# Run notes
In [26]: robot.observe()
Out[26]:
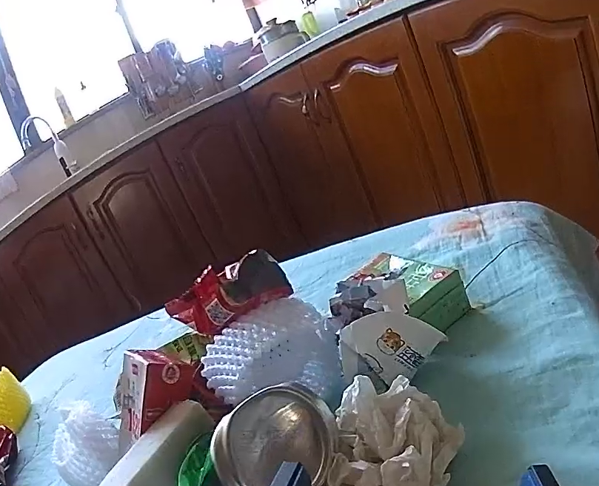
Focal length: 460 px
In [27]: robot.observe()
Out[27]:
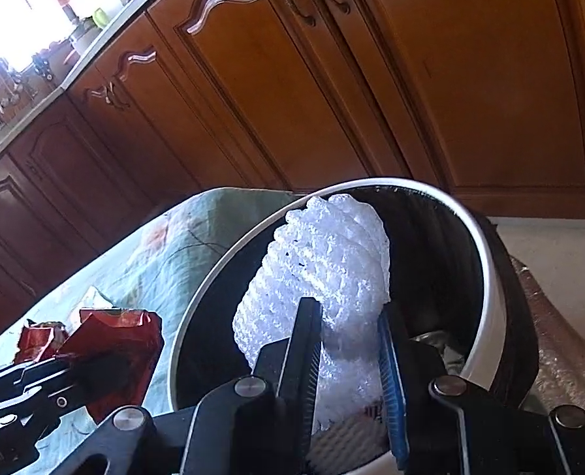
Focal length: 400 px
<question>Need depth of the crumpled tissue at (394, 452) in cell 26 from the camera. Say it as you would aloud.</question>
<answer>one hundred fifty-eight millimetres</answer>
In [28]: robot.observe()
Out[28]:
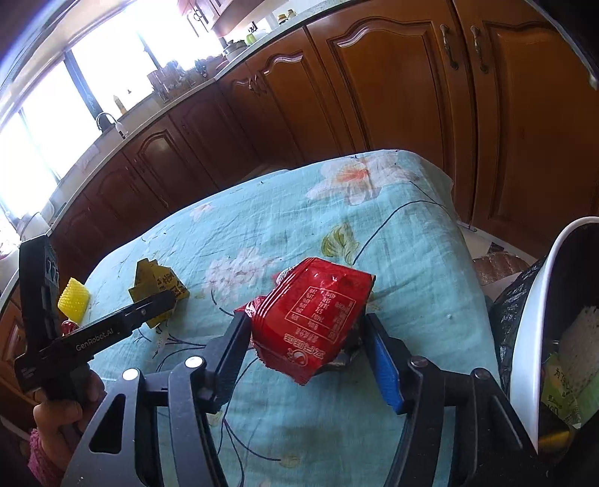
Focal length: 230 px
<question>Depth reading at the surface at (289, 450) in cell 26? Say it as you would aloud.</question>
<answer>one hundred fifty-eight millimetres</answer>
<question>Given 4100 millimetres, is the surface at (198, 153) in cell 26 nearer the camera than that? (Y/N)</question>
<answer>Y</answer>
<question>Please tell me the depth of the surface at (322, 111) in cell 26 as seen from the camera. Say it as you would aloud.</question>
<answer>one thousand two hundred ninety-four millimetres</answer>
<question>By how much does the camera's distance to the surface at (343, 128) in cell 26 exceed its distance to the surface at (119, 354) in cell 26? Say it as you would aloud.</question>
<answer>seven hundred forty-two millimetres</answer>
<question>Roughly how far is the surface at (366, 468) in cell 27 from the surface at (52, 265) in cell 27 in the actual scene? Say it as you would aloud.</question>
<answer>one thousand seven hundred forty-seven millimetres</answer>
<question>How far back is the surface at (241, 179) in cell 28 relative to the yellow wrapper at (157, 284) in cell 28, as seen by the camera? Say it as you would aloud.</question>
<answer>one thousand three hundred two millimetres</answer>
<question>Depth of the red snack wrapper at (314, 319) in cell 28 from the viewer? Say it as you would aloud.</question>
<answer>one hundred three millimetres</answer>
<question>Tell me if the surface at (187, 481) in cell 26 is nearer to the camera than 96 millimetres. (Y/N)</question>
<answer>N</answer>
